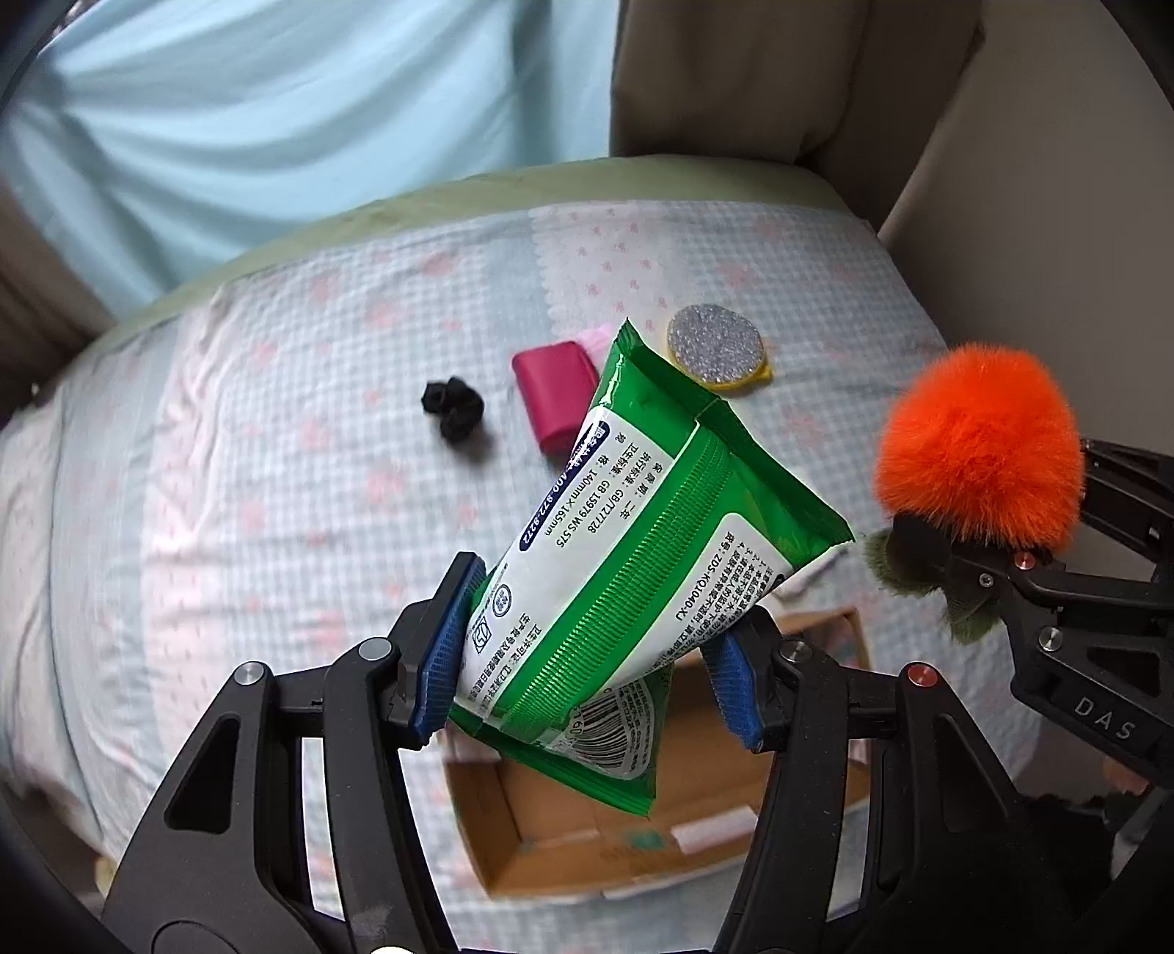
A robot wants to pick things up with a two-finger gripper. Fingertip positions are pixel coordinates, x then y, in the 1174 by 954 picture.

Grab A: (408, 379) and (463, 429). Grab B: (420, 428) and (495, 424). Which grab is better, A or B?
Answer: B

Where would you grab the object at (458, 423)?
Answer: [[423, 429], [489, 392]]

